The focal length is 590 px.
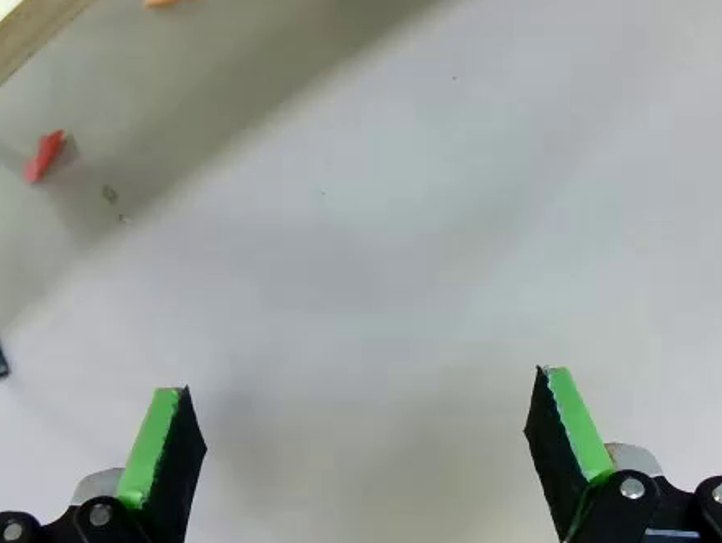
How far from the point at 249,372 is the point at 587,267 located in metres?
0.145

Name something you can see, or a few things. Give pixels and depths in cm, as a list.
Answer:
- red scrap (46, 154): 25.6 cm

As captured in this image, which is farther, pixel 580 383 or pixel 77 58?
pixel 77 58

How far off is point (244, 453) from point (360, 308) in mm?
80

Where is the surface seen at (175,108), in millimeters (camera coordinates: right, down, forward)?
(-83, -72, 249)

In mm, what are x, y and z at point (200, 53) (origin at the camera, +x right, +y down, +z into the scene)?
(-73, -98, 248)

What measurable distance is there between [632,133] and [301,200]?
0.142 metres

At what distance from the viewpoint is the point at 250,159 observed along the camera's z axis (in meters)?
0.244

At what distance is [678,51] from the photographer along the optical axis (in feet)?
0.732

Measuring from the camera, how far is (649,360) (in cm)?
22.3

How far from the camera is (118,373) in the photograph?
24.9 centimetres

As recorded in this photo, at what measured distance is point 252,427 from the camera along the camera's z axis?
0.242 meters

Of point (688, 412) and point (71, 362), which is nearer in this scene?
point (688, 412)

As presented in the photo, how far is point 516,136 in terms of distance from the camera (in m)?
0.231

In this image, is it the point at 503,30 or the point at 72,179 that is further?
the point at 72,179

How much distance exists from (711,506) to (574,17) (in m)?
0.211

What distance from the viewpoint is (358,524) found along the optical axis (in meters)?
0.236

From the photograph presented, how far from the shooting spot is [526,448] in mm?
229
